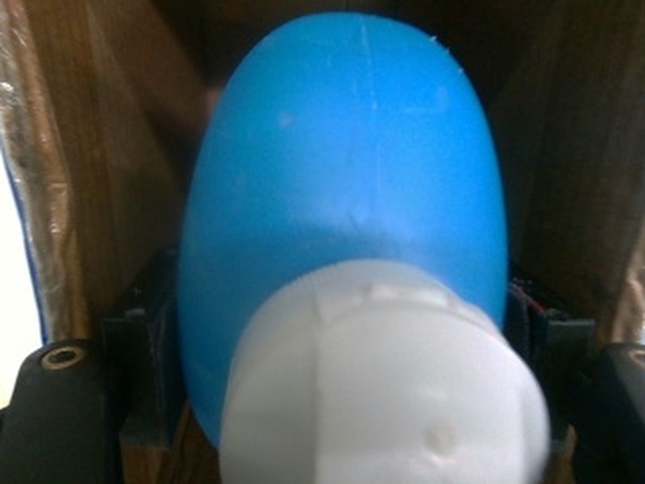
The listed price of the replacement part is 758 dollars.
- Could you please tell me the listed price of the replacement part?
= 758 dollars
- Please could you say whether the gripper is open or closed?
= Open, with its jaws apart
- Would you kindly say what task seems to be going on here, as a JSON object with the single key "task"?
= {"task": "grasping or handling a bottle in a wooden space"}
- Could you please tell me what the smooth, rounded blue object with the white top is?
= It is a blue plastic bottle with a white cap.
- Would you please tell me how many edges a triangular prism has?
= A triangular prism has nine edges.
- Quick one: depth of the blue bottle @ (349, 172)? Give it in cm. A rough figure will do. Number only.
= 7
